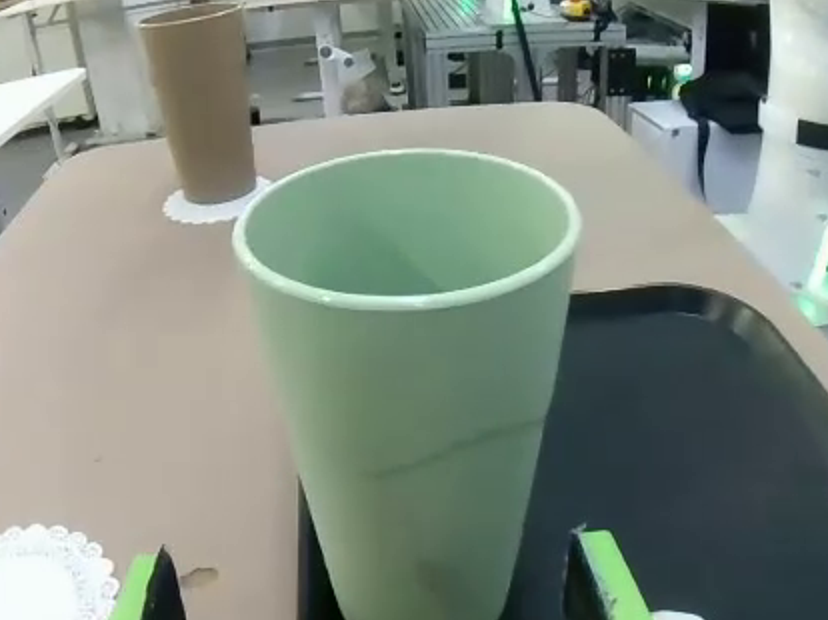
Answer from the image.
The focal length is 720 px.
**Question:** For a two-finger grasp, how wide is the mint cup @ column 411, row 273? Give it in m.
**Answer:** 0.070

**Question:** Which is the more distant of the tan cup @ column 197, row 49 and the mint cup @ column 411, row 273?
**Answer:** tan cup

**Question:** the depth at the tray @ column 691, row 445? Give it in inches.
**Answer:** 12.2

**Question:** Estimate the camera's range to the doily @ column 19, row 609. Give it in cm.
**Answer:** 26.8

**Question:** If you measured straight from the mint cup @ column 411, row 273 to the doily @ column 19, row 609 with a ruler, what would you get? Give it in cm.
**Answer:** 21.5

